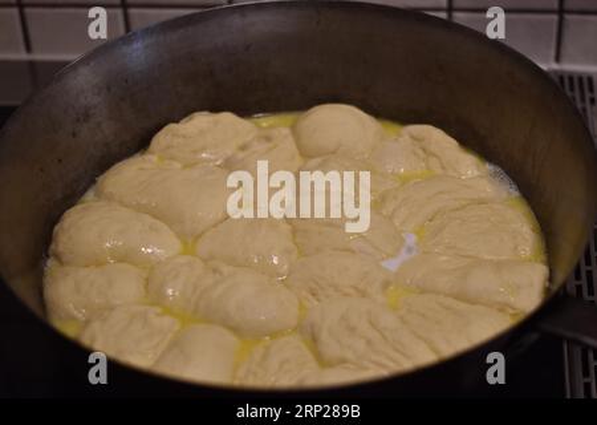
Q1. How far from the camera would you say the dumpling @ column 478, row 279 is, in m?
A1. approximately 0.568 metres

